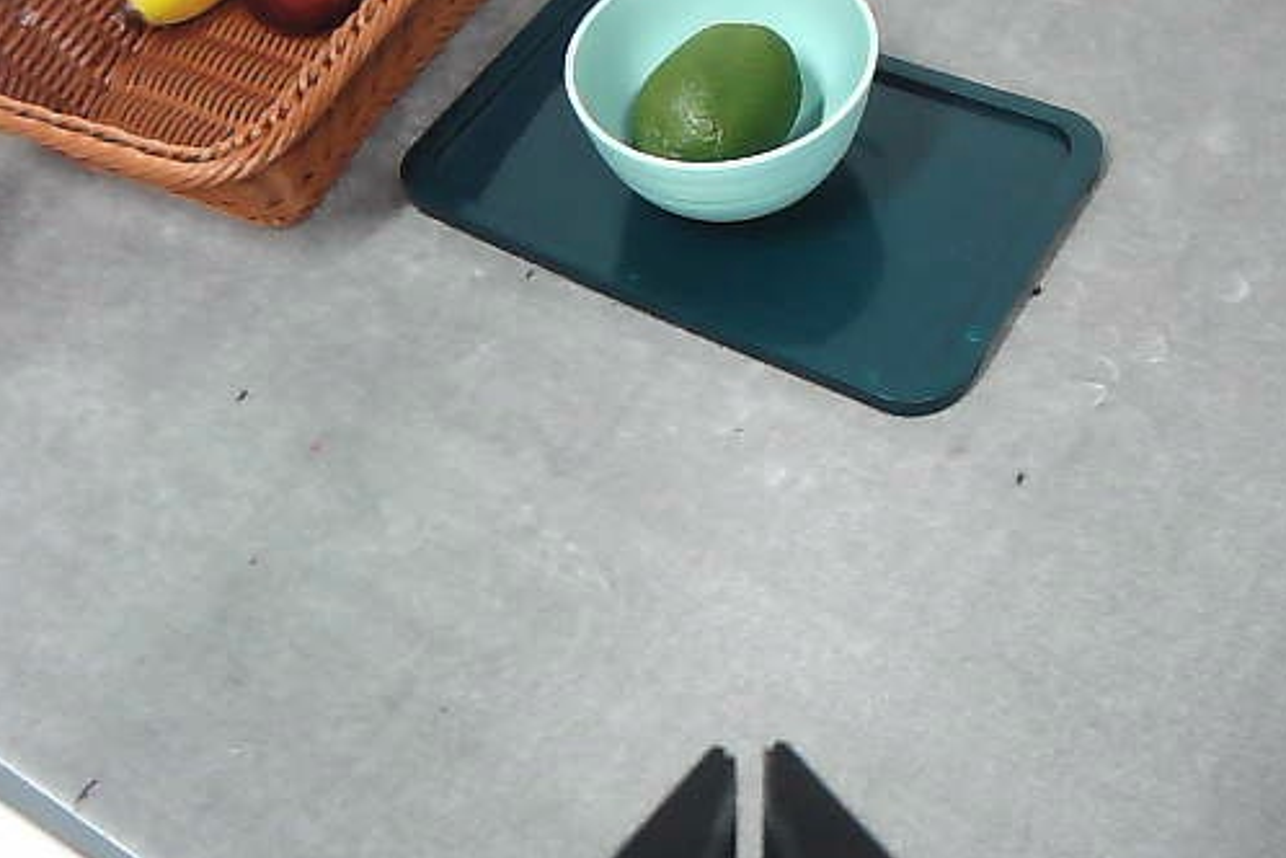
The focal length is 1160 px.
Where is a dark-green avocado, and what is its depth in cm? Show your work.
Location: (719, 94)
Opposite edges: (641, 93), (801, 93)
Size in pixels = 801 - 641 = 160 px
Physical size ~ 6.3 cm
Distance = focal length * physical size / size in pixels = 1160 * 6.3 / 160 = 45.7 cm
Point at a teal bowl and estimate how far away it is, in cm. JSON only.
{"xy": [788, 171], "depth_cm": 42.7}
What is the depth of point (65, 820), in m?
0.379
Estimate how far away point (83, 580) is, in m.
0.423
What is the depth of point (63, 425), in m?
0.460
